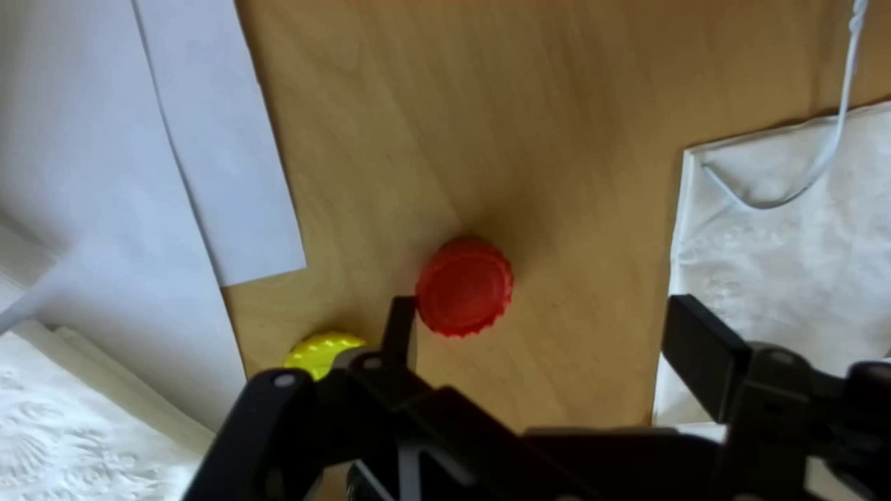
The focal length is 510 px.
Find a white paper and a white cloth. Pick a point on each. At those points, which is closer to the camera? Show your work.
White paper: at (196, 47), depth ≈ 11.7 cm
White cloth: at (100, 442), depth ≈ 14.3 cm
Depths: 11.7 < 14.3
Answer: white paper
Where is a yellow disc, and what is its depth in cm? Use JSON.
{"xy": [310, 357], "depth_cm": 16.0}
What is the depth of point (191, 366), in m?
0.153
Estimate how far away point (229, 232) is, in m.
0.139
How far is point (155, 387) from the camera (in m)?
0.152
